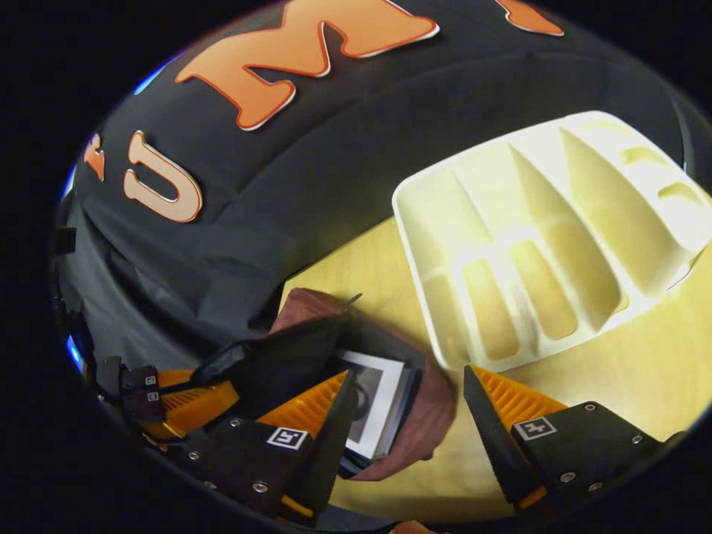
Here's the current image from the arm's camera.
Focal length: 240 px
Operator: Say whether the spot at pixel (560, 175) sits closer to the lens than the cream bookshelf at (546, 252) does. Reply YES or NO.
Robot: YES
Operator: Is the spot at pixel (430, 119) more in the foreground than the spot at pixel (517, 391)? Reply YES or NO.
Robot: NO
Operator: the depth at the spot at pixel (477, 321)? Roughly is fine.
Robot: approximately 28 cm
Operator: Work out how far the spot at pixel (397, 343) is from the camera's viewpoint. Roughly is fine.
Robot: approximately 28 cm
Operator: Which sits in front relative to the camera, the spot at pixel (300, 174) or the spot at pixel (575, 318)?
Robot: the spot at pixel (575, 318)
